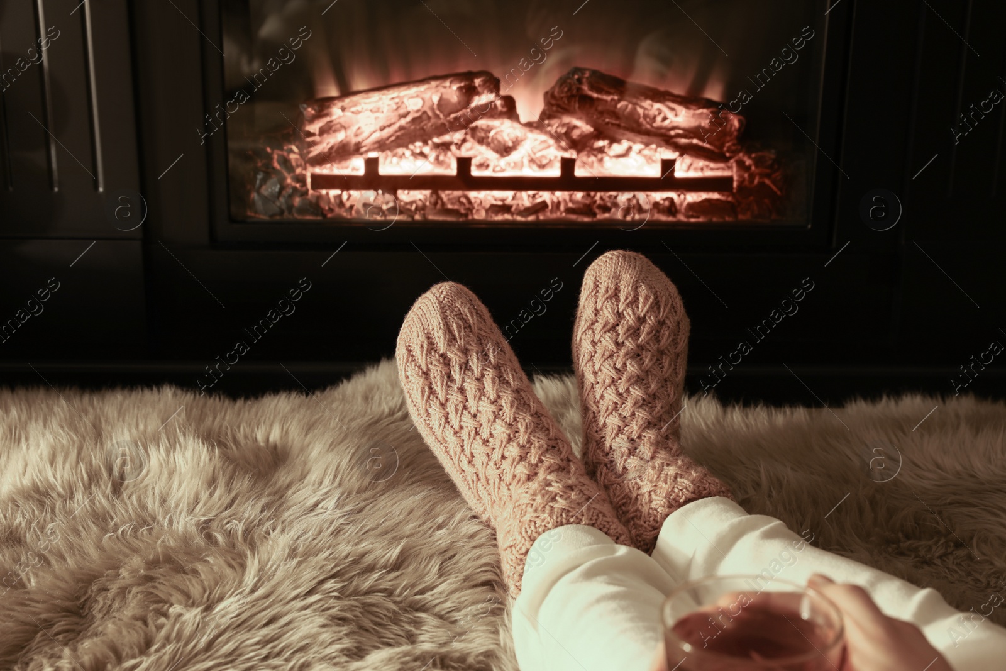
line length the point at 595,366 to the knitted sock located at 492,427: 0.109 m
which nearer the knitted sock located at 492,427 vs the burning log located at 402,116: the knitted sock
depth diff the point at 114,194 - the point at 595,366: 0.190 m
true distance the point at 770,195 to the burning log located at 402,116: 0.412 m
